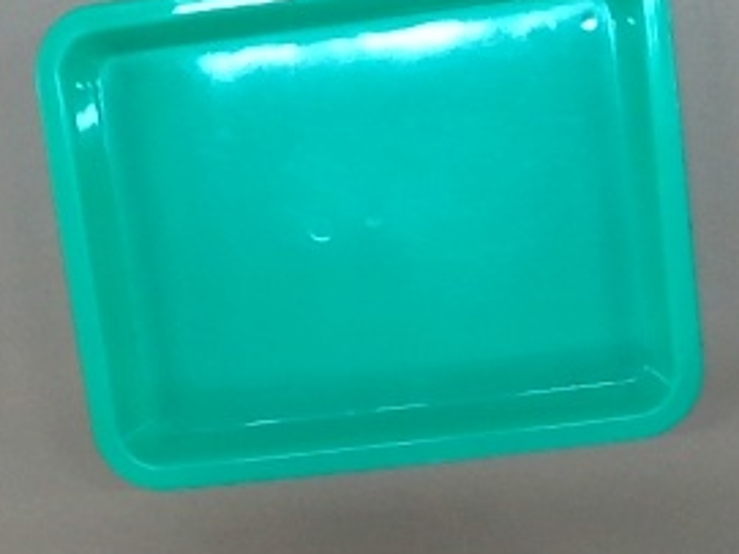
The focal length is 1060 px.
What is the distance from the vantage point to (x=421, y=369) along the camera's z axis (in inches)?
23.61

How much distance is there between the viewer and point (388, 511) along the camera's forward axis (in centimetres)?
61.7

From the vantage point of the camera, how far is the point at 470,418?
0.585m

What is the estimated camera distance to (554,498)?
0.609m

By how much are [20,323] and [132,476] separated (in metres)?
0.113

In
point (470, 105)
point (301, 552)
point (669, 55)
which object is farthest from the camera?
point (301, 552)

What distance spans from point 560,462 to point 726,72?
23.7 centimetres

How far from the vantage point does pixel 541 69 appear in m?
0.571

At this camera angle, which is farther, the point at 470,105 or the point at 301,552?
the point at 301,552

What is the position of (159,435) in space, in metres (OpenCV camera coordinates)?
(-0.118, 0.089, 0.600)

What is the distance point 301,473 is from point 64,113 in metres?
0.231

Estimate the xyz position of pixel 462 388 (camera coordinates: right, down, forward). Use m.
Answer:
(0.053, 0.063, 0.600)

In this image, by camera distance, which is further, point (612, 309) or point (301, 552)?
point (301, 552)

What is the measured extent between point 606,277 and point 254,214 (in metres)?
0.199

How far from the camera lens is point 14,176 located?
0.602 meters

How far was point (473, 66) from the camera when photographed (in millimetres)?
573

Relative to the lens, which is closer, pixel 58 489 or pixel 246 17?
pixel 246 17

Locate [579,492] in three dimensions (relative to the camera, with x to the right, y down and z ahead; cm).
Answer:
(12.1, 12.4, 60.7)

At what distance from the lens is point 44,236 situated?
60.6 centimetres

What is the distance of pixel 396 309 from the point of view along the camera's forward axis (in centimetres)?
59.6

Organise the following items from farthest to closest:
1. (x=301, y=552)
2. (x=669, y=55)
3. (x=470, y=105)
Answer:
(x=301, y=552), (x=470, y=105), (x=669, y=55)

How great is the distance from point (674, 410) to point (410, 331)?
0.151 metres

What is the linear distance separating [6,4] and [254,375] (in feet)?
0.811
